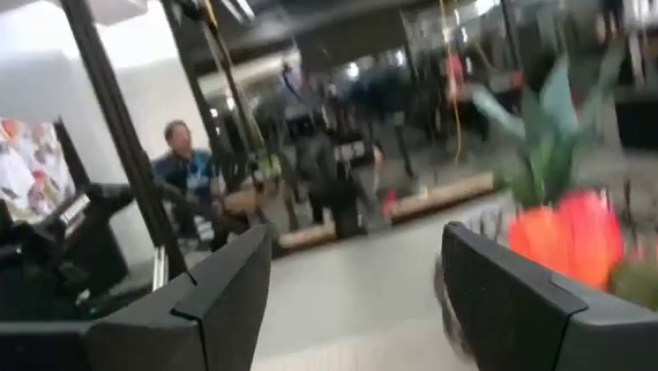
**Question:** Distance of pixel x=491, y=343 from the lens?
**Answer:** Roughly 8.1 cm.

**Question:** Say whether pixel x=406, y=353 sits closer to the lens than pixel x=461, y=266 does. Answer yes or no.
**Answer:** No.

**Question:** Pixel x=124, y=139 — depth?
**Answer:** I'd estimate 68.7 cm.

